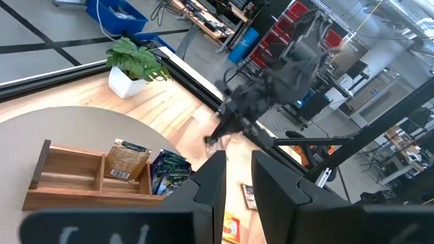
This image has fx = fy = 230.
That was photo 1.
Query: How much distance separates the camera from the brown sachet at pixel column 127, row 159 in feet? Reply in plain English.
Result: I'd say 1.3 feet.
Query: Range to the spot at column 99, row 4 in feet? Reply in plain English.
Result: The camera is 7.9 feet from the spot at column 99, row 4.
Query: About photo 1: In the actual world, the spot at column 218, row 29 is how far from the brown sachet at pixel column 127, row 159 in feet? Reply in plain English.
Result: Somewhere around 6.3 feet.
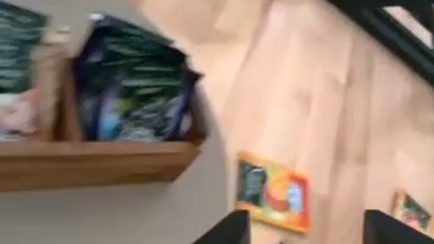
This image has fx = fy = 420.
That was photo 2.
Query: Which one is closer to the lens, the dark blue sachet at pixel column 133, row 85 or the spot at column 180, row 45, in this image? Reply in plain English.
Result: The dark blue sachet at pixel column 133, row 85 sits closer.
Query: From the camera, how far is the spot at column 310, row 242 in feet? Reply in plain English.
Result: About 1.2 feet from the camera.
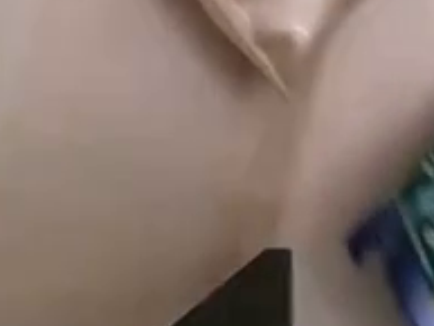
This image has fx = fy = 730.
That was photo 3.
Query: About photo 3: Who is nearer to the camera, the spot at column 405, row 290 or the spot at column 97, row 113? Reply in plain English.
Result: The spot at column 97, row 113, by the look of it.
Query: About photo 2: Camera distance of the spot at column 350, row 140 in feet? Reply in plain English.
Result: The spot at column 350, row 140 sits about 1.6 feet away.
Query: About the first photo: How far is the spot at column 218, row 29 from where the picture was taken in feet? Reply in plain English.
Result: I'd say 6.8 feet.
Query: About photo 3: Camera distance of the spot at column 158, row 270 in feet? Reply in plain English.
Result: Depth: 0.3 feet.
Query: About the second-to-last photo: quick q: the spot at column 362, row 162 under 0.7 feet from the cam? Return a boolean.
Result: False
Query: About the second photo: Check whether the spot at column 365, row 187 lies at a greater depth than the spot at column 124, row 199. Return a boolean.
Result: True
